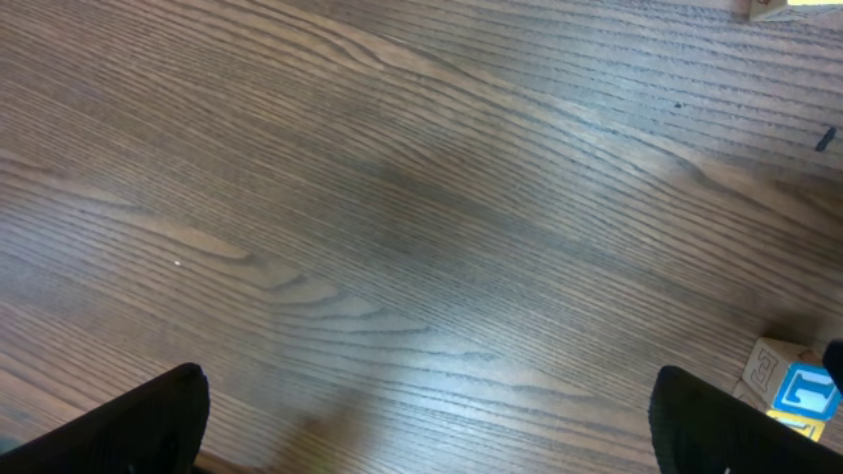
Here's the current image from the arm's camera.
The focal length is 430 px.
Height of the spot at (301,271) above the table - 0.0 centimeters
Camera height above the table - 26.7 centimeters
